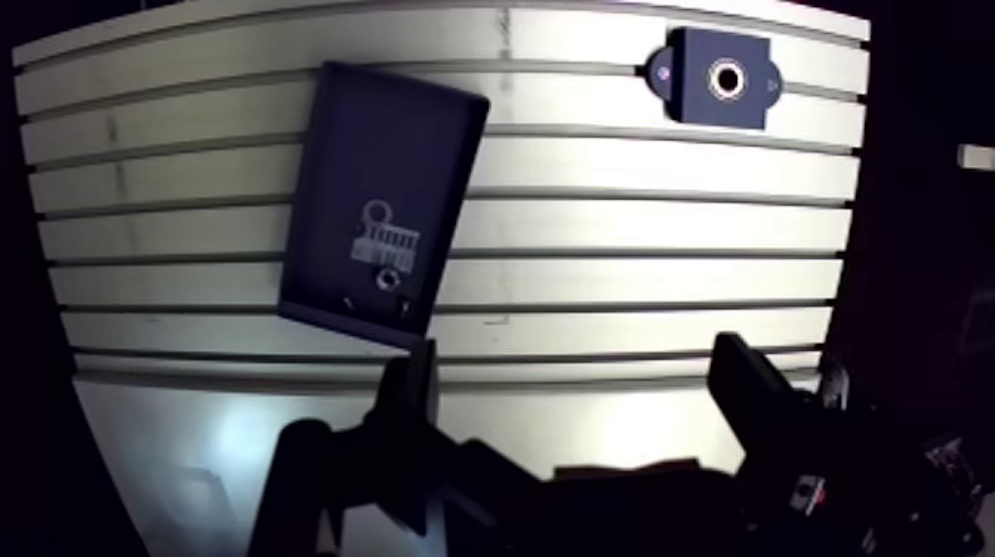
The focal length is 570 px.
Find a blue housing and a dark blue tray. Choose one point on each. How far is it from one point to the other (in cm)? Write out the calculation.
Blue housing: at (717, 83), depth: about 38.4 cm
Dark blue tray: at (404, 138), depth: about 42.2 cm
Difference in the image plane: about 24.1 cm
Depth difference = 42.2 - 38.4 = 3.8 cm
Total distance = sqrt(difference in the image plane^2 + depth difference^2) = sqrt(24.1^2 + 3.8^2) = 24.4 cm
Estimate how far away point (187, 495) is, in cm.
56.0
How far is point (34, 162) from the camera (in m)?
0.423
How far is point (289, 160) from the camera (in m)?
0.433
